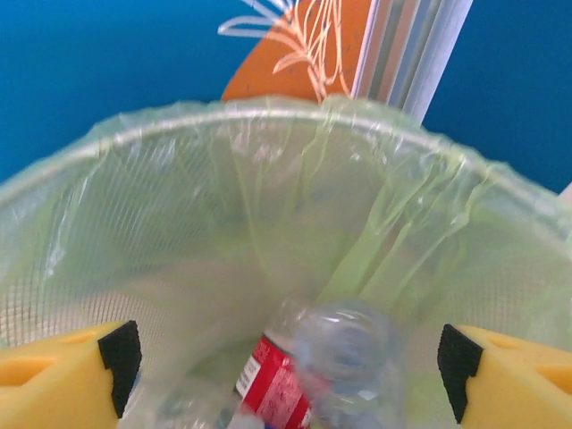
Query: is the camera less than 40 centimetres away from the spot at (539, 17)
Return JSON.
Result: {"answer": true}
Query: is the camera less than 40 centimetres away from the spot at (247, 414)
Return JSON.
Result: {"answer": true}
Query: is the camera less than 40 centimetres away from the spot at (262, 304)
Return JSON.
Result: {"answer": true}
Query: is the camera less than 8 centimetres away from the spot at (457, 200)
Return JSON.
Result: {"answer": false}
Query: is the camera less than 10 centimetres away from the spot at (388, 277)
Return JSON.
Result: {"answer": false}
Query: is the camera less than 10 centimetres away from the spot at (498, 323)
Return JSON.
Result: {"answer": false}
